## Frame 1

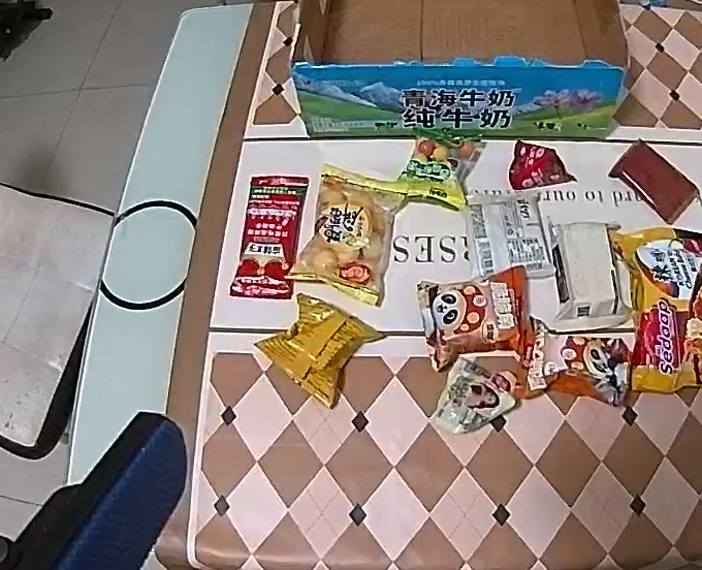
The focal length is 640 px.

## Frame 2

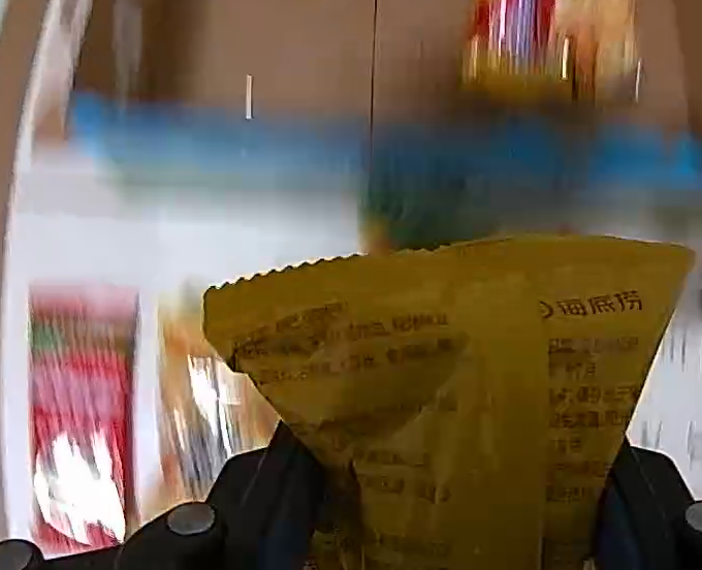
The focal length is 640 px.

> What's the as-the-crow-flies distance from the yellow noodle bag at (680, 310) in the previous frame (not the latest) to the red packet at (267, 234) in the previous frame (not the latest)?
15 inches
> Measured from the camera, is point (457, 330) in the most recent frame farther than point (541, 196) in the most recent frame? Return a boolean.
false
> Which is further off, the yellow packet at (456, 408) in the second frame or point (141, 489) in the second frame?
point (141, 489) in the second frame
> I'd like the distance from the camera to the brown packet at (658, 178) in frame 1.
22 inches
